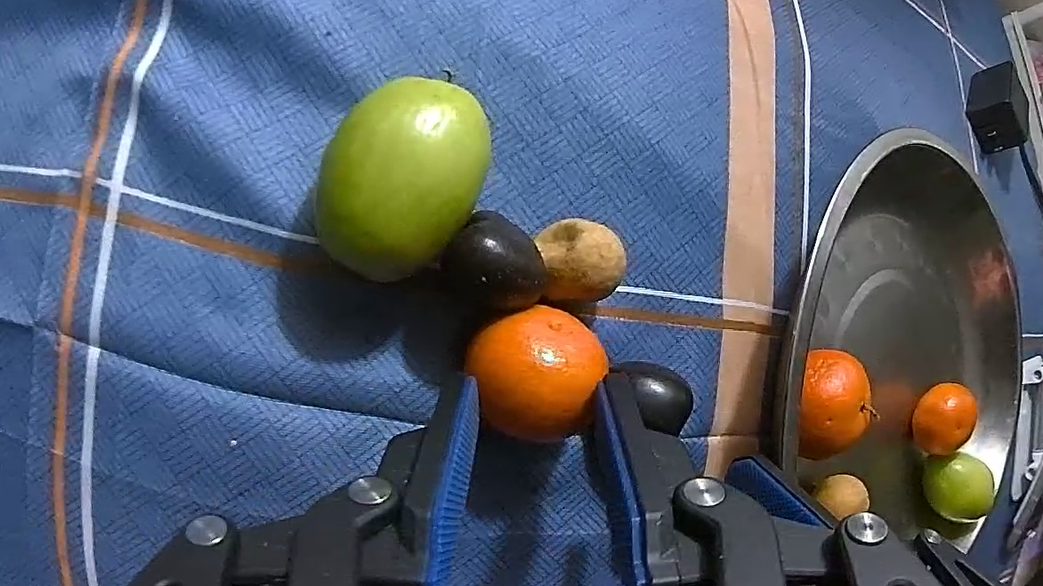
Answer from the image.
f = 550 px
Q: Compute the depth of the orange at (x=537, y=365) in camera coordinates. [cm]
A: Somewhere near 12.6 centimetres.
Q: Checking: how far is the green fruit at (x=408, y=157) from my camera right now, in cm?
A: 11.7 centimetres from the camera.
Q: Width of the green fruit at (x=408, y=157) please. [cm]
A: I'd say 3.7 centimetres.
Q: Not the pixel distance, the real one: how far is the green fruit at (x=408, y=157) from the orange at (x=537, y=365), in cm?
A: Approximately 5.6 centimetres.
